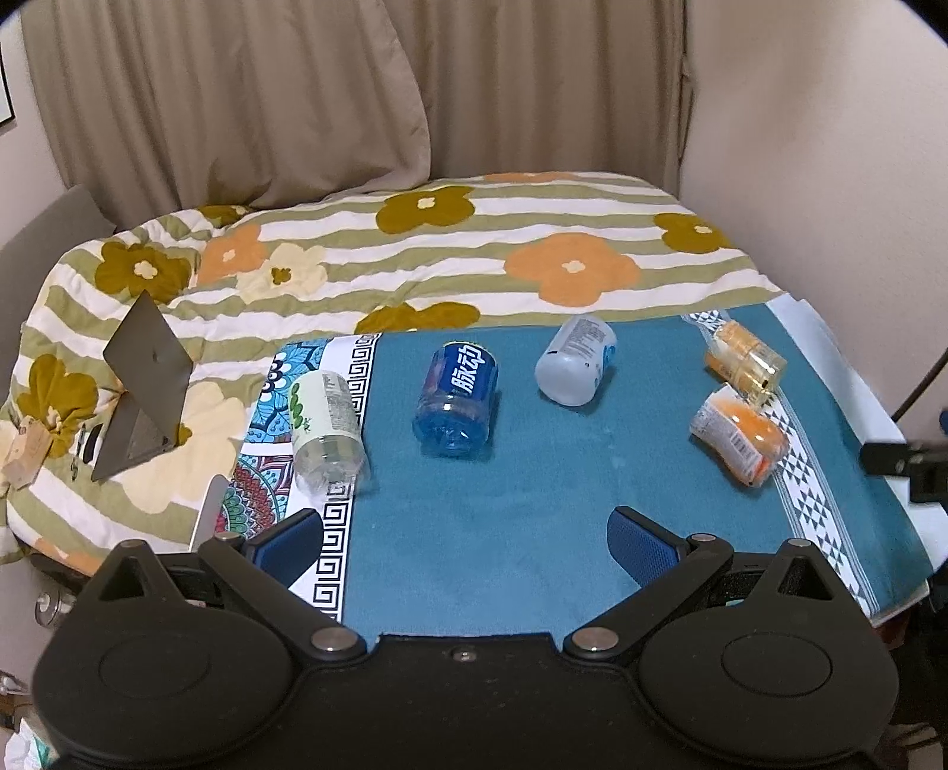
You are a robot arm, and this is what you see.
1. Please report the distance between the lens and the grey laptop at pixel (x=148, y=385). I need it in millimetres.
653 mm
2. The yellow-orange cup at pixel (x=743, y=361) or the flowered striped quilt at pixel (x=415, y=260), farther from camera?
the flowered striped quilt
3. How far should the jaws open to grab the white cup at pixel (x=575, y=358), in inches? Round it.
2 in
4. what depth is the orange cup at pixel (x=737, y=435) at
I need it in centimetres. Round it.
32 cm
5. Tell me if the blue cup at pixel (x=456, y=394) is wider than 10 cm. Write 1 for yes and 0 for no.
0
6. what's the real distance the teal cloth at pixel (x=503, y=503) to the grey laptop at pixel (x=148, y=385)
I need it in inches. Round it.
27 in
